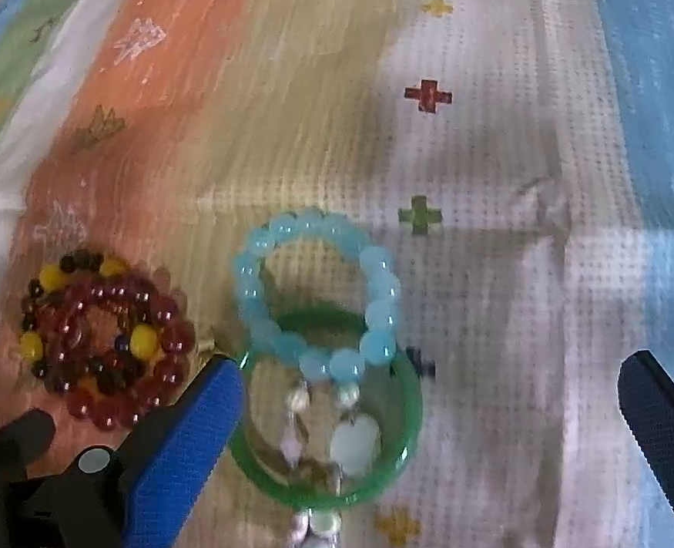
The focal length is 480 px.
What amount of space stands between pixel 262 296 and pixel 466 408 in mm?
84

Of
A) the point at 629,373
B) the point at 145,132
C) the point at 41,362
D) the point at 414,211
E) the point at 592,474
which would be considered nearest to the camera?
the point at 629,373

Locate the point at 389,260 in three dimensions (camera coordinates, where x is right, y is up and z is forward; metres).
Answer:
(0.019, 0.005, 0.171)

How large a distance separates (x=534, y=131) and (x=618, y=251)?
61 mm

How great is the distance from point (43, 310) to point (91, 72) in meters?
0.158

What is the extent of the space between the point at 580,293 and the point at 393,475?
91mm

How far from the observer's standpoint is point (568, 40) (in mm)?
185

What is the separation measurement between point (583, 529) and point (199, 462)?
0.124 m

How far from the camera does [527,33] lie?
0.629 feet

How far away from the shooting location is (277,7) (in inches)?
9.36

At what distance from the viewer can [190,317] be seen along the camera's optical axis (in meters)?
0.192

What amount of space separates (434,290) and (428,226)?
2.4cm

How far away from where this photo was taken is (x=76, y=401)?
0.184 metres

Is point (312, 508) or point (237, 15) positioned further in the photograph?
point (237, 15)

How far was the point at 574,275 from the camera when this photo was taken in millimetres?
154

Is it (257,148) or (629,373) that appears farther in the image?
(257,148)

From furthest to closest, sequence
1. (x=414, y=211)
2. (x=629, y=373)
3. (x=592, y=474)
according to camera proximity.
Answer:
1. (x=414, y=211)
2. (x=592, y=474)
3. (x=629, y=373)

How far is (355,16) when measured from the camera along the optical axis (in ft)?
0.722

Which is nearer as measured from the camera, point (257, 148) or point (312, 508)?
point (312, 508)

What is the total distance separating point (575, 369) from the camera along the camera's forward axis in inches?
5.73

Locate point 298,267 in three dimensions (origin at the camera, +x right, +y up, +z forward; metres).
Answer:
(-0.015, 0.003, 0.185)

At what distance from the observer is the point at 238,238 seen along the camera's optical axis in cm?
19.6

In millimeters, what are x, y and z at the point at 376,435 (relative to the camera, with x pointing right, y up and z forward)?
(12, -55, 155)
